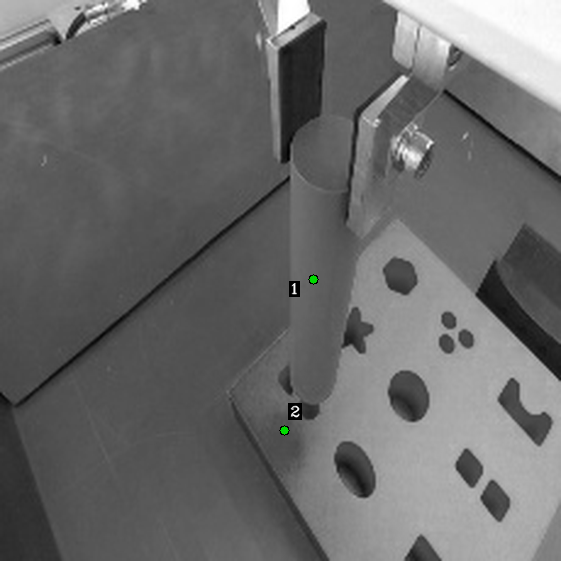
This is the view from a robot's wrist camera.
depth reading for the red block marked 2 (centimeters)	31.4
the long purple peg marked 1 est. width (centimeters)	3.1
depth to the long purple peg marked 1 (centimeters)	18.0
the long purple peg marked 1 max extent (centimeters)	15.9
